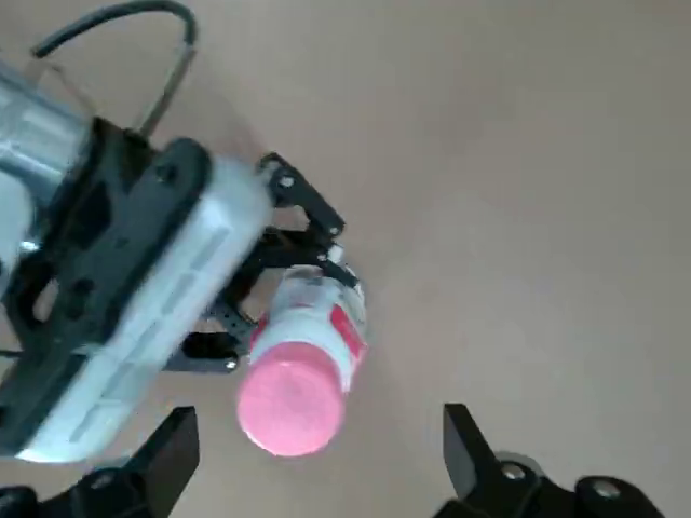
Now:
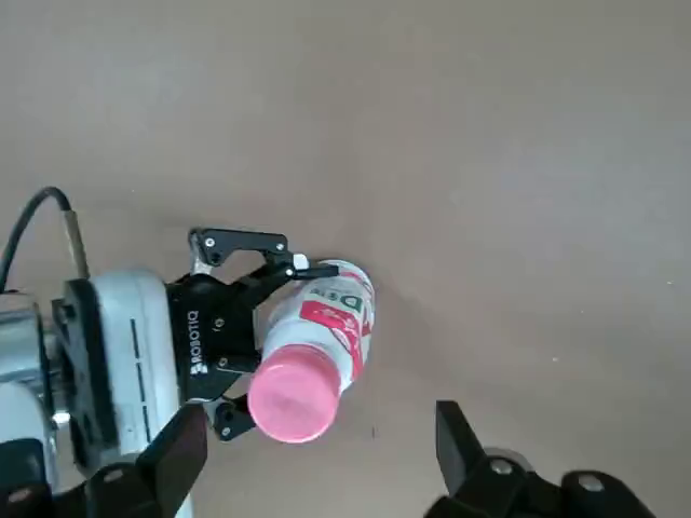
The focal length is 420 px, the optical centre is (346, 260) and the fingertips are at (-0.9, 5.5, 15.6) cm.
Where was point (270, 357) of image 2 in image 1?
[288, 346]
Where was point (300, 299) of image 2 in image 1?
[328, 297]
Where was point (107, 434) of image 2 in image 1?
[106, 328]
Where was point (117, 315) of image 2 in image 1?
[212, 215]
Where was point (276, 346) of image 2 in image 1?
[297, 337]
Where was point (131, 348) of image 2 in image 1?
[194, 254]
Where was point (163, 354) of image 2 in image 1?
[215, 281]
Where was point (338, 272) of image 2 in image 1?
[353, 285]
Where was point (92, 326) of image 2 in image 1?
[183, 207]
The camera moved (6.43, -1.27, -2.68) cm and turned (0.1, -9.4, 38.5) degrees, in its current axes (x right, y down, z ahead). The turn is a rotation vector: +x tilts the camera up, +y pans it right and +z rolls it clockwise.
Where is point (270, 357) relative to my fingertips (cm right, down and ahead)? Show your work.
Same point in image 1: (288, 346)
Lens distortion: small
Corrected for the turn = (288, 346) rotated by (-0.1, 9.4, -38.5) degrees = (419, 342)
Parallax in x = 419 - 270 = 149 px
Pixels from centre = 419 - 346 = 73 px
Depth = (focal length * move right - pixels from centre * move ahead) / parallax = (420 * 6.43 - 73 * (-2.68)) / 149 = (2700.6 - (-195.64)) / 149 = 2896.24 / 149 = 19.4 cm
Right of the camera = (x - centre x) * depth / focal length = (270 - 346) * 19.4 / 420 = -3.5 cm
Down from the camera = (y - centre y) * depth / focal length = (357 - 260) * 19.4 / 420 = 4.5 cm
From the fingertips = (right, down, depth) - fingertips = (-3.5, 4.5, 19.4) - (-0.9, 5.5, 15.6) = (-2.6, -1.0, 3.8) cm
Between the fingers? no
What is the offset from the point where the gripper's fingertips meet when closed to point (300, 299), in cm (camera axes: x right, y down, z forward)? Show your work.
Same point in image 1: (328, 297)
Lens distortion: small
Corrected for the turn = (328, 297) rotated by (-0.1, 9.4, -38.5) degrees = (420, 279)
Parallax in x = 420 - 300 = 120 px
Pixels from centre = 420 - 346 = 74 px
Depth = (focal length * move right - pixels from centre * move ahead) / parallax = (420 * 6.43 - 74 * (-2.68)) / 120 = (2700.6 - (-198.32)) / 120 = 2898.92 / 120 = 24.2 cm
Right of the camera = (x - centre x) * depth / focal length = (300 - 346) * 24.2 / 420 = -2.7 cm
Down from the camera = (y - centre y) * depth / focal length = (299 - 260) * 24.2 / 420 = 2.2 cm
From the fingertips = (right, down, depth) - fingertips = (-2.7, 2.2, 24.2) - (-0.9, 5.5, 15.6) = (-1.8, -3.3, 8.6) cm
Between the fingers? no
